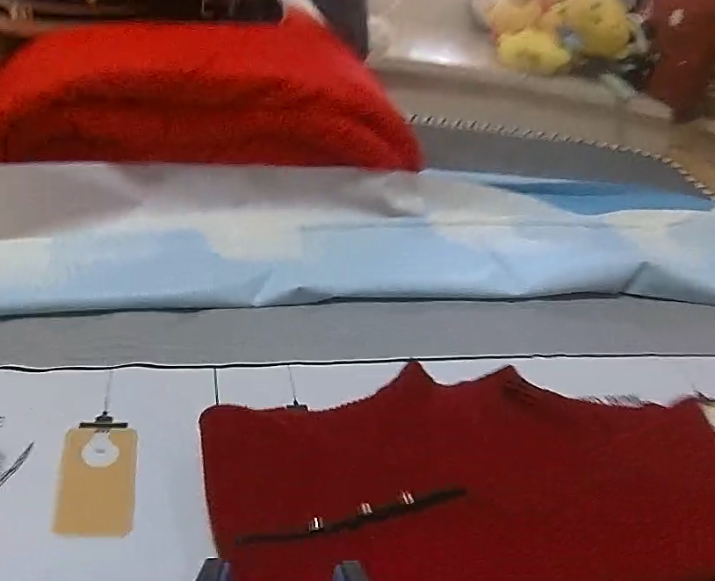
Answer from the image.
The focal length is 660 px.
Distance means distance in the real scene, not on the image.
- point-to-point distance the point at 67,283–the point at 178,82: 26.7 cm
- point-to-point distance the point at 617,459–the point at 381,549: 24.2 cm
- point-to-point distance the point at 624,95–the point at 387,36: 57.6 cm
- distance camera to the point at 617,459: 52.7 cm
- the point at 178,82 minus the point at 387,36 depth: -65.0 cm
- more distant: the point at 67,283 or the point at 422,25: the point at 422,25
